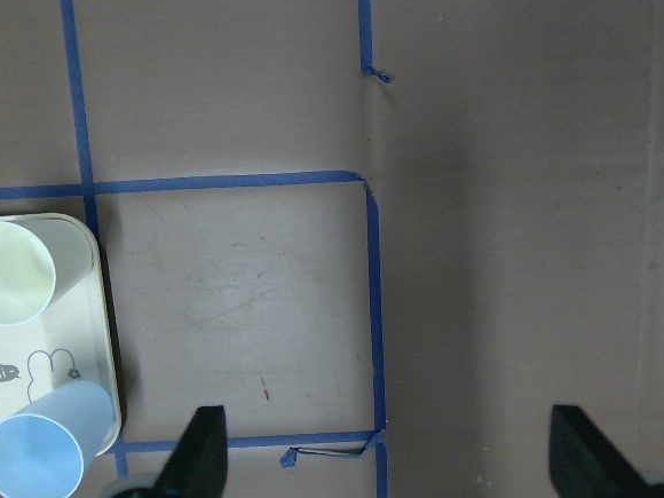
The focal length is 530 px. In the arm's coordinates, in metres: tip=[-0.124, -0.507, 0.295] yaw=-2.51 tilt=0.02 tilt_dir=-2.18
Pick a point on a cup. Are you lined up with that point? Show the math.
Cup: at (40, 451)
Going straight down, the gripper lands at: (362, 254)
Gap right in the picture: about -0.274 m
Gap up in the picture: about -0.156 m
Picture right, in the arm's axes = (cos(yaw), sin(yaw)) = (cos(-2.51), sin(-2.51)) = (-0.807, -0.590)
Picture up, in the arm's axes = (-sin(yaw), cos(yaw)) = (0.590, -0.807)
Move = gap right * picture right + gap up * picture up = -0.274 * (-0.807, -0.590) + (-0.156) * (0.590, -0.807) = (0.129, 0.288) m
Target = tip + move = (-0.124, -0.507) + (0.129, 0.288) = (0.005, -0.219) m
Distance to move = sqrt(0.129^2 + 0.288^2) = 0.316 m
Lined up (within 0.02 m)? 0.316 >= 0.02, so no
